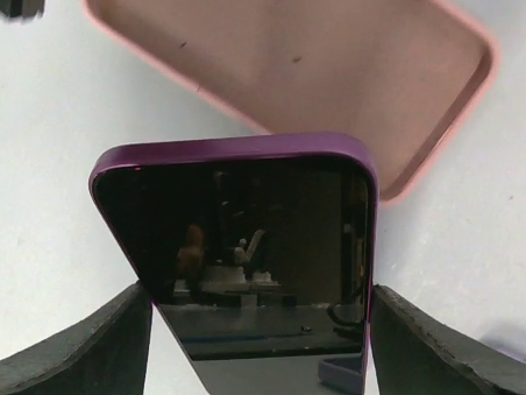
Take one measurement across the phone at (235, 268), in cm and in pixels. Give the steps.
Actual size ≈ 6.7 cm
Edge pixels: (134, 268), (371, 268)
Apparent size = 371 - 134 = 237 px
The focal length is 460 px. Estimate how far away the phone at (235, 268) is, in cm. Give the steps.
Distance = focal length · actual size / apparent size = 460 · 6.7 / 237 = 13.0 cm
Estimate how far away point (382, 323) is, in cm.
13.3
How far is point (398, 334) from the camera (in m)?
0.117
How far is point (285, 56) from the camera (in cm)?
18.0
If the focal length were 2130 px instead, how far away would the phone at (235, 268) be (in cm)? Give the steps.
Distance = focal length · actual size / apparent size = 2130 · 6.7 / 237 = 60.2 cm
